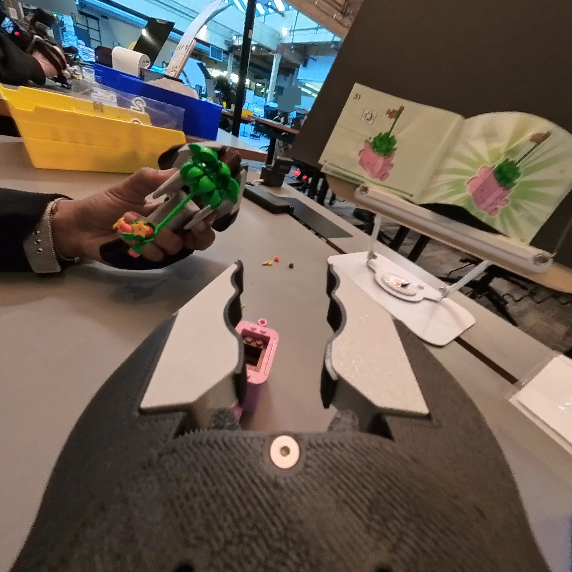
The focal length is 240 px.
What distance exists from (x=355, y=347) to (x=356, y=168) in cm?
28.7

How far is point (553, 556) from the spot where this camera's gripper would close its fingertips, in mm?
264

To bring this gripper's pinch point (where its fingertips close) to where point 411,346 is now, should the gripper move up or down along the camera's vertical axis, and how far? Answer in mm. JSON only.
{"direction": "down", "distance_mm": 35}

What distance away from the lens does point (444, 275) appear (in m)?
2.416

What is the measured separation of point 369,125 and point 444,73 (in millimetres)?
93

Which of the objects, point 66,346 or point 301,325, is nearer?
point 66,346

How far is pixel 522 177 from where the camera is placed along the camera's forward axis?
238 mm

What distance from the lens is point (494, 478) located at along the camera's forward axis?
4.9cm

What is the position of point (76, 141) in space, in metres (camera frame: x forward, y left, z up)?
(0.449, 0.392, 0.270)

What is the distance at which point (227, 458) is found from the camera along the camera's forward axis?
1.92 inches

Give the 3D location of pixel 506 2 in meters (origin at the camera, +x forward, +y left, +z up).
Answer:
(0.251, -0.231, 0.297)

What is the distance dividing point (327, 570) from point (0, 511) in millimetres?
181

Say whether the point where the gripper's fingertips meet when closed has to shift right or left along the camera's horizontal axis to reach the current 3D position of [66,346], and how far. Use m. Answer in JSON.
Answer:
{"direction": "left", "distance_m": 0.175}

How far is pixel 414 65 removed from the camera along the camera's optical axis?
28.8cm

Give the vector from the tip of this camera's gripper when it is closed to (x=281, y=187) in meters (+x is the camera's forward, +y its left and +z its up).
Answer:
(0.645, 0.014, 0.314)

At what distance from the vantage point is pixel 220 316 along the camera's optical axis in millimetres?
92

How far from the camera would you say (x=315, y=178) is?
8.771 ft

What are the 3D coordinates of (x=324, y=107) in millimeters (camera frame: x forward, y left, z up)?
(338, -54, 251)

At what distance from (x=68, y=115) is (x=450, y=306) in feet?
2.422

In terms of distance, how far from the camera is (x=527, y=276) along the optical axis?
25.3cm

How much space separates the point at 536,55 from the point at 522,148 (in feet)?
0.327

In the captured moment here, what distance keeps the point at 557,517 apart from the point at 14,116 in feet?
2.650

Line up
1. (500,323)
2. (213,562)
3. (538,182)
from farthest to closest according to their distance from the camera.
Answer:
(500,323) → (538,182) → (213,562)

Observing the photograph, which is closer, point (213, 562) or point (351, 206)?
point (213, 562)

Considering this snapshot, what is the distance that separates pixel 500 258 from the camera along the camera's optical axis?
254mm

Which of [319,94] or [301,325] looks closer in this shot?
[301,325]

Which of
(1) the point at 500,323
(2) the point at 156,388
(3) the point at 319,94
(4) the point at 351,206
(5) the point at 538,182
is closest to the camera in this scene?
(2) the point at 156,388
